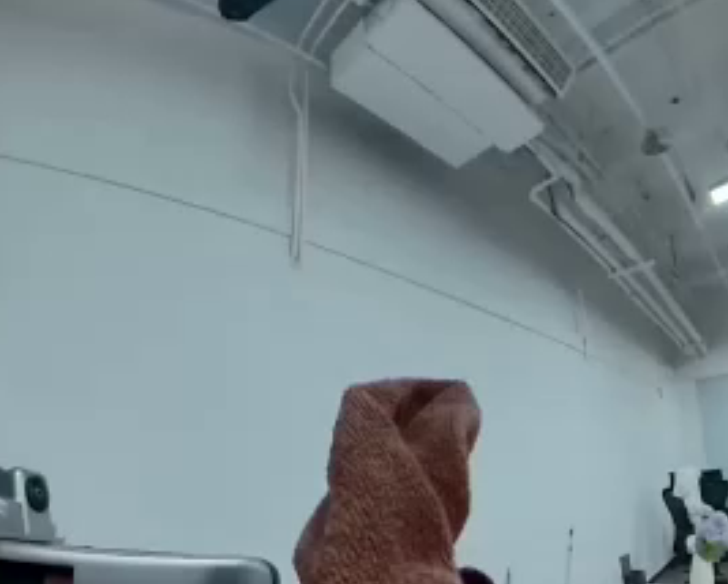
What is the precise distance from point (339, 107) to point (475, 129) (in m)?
0.644

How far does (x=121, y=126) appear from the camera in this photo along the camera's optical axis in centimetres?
129.6

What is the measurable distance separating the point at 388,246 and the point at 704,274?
4.293 meters

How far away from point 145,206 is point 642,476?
3920mm

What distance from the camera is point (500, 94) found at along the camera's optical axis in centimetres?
173.3

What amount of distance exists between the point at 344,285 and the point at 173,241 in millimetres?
652

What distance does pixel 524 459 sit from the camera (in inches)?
75.99

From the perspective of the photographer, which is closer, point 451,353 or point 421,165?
point 451,353

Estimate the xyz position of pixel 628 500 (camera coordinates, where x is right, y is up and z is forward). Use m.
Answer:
(2.096, -1.522, 2.603)

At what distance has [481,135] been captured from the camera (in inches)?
75.81

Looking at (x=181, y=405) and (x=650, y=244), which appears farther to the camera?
(x=650, y=244)

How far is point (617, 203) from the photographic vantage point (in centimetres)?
313.1

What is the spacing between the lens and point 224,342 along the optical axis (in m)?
1.246

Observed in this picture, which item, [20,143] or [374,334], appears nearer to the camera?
[20,143]

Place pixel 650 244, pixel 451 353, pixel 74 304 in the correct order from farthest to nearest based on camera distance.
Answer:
pixel 650 244 > pixel 451 353 > pixel 74 304

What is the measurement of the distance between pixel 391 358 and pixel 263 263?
2.021 feet

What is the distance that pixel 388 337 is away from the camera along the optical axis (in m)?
1.648

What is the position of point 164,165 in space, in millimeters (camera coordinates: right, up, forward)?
(-672, 456, 1347)

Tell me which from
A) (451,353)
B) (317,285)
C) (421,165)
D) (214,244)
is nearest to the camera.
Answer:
(214,244)

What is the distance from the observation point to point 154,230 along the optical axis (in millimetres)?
1245

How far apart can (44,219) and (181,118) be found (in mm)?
630

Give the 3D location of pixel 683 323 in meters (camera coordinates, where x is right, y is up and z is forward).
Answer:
(3.079, -0.168, 3.442)

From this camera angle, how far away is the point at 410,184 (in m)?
2.078
